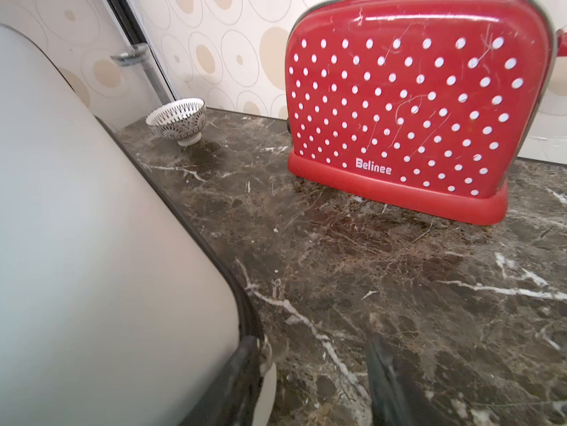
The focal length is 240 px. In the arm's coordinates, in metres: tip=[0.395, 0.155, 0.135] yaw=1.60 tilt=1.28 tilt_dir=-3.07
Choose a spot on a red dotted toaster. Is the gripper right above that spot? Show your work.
Red dotted toaster: pixel (415, 82)
Going straight down, the gripper lands at: (335, 411)
Error right in the picture ≈ 0.094 m
Error up in the picture ≈ 0.190 m
Picture right, in the arm's axes = (cos(yaw), sin(yaw)) = (cos(1.60), sin(1.60)) = (-0.029, 1.000)
Picture up, in the arm's axes = (-sin(yaw), cos(yaw)) = (-1.000, -0.029)
Move = error right × picture right + error up × picture up = 0.094 × (-0.029, 1.000) + 0.190 × (-1.000, -0.029) = (-0.193, 0.088) m
Goal = tip + move = (0.395, 0.155) + (-0.193, 0.088) = (0.202, 0.243) m
Length of the move = √((-0.193)² + 0.088²) = 0.212 m
Lined up (within 0.02 m)? 0.212 ≥ 0.02, so no
